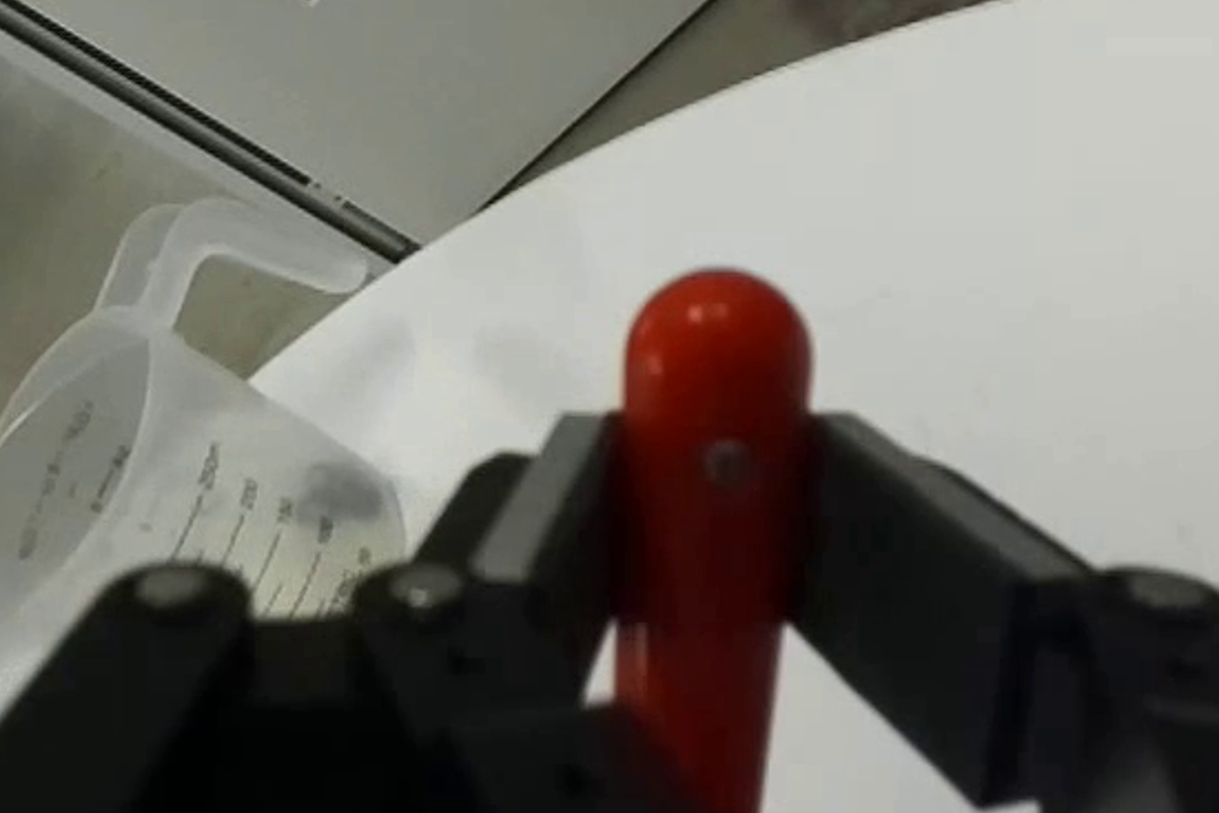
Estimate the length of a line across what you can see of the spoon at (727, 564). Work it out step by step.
Real size: about 1.6 cm
Opposite edges: (625, 562), (796, 566)
Apparent size = sqrt((796 - 625)^2 + (566 - 562)^2) = 171 px
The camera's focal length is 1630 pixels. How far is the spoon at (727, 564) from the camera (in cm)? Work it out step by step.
Distance = focal length * real size / apparent size = 1630 * 1.6 / 171 = 15.3 cm
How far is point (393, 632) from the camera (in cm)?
11.7
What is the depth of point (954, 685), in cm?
13.4
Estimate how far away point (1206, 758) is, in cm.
9.3
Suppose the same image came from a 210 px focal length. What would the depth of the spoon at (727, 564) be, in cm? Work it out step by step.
Distance = focal length * real size / apparent size = 210 * 1.6 / 171 = 2.0 cm
